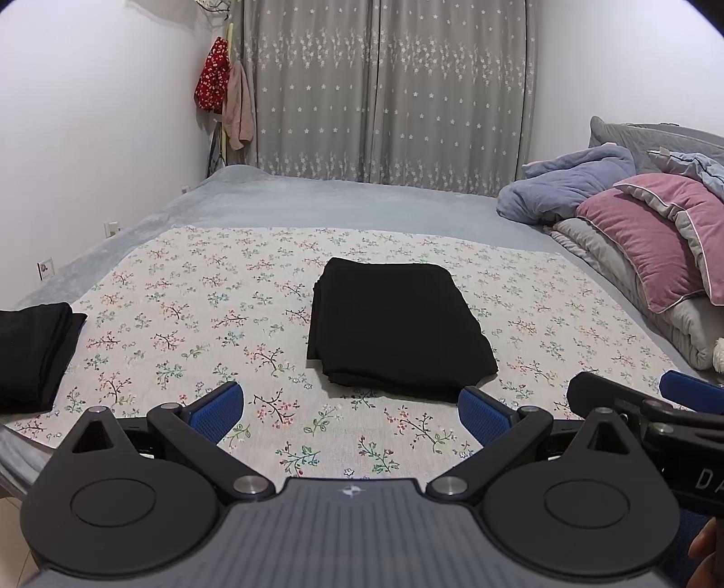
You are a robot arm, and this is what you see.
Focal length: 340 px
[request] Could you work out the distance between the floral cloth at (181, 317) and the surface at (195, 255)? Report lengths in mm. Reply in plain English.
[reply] I'd say 232 mm.
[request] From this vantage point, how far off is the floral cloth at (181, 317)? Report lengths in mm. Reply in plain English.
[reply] About 470 mm from the camera.
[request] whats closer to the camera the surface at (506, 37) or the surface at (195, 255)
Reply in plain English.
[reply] The surface at (195, 255) is closest.
